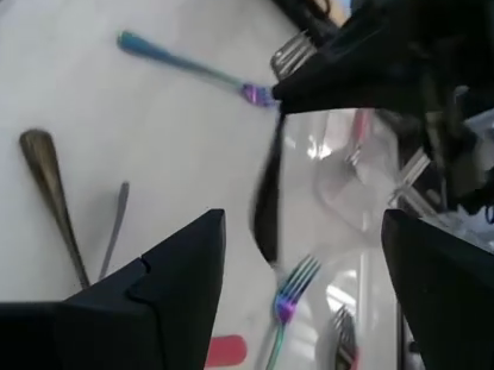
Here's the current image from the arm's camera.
### how much further does the gripper need to advance to be level with the blue fork at <301, 276>
Measure in metres. Return JSON.
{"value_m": 0.255}

